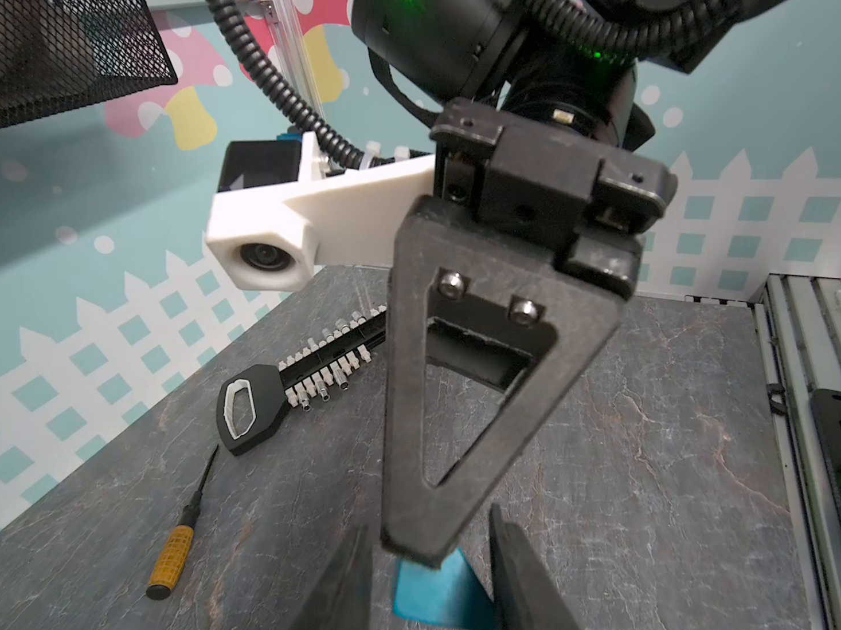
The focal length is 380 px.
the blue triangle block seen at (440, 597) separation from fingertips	1 centimeter
